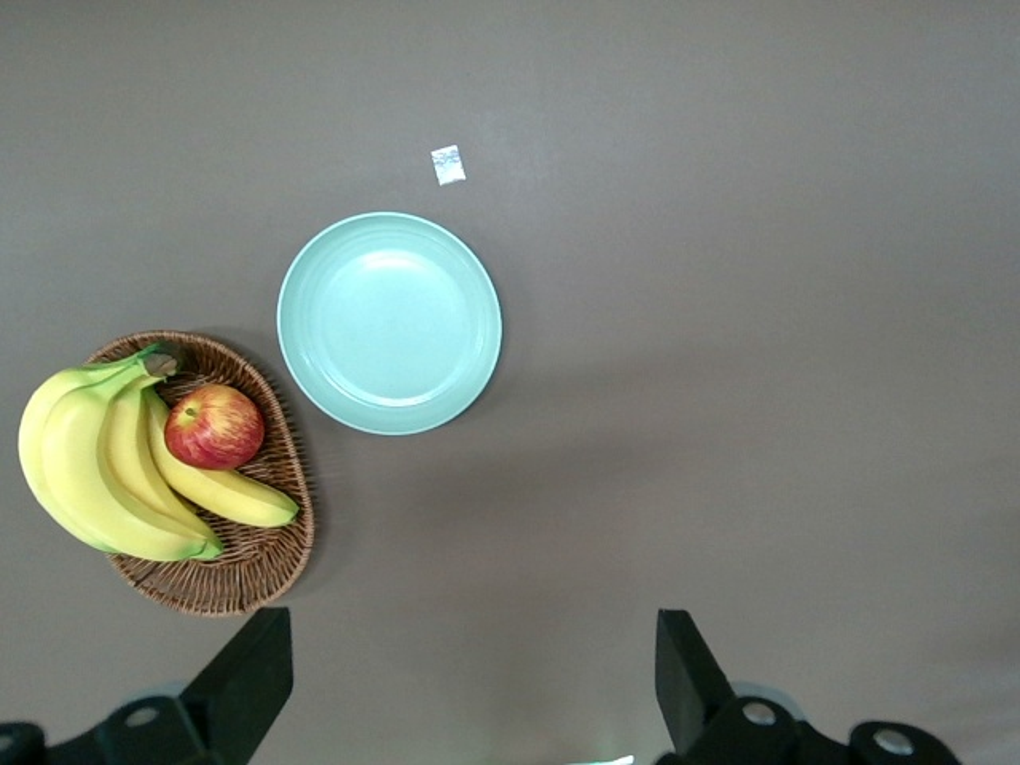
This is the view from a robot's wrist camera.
Determine whether the plate at pixel column 388, row 311 is narrower than 20 inches. Write 1 for yes and 0 for no.
=> 1
Determine the distance from the plate at pixel column 388, row 311 to the apple at pixel column 214, row 431.
=> 7.1 inches
distance from camera to the apple at pixel column 214, row 431?
=> 20.1 inches
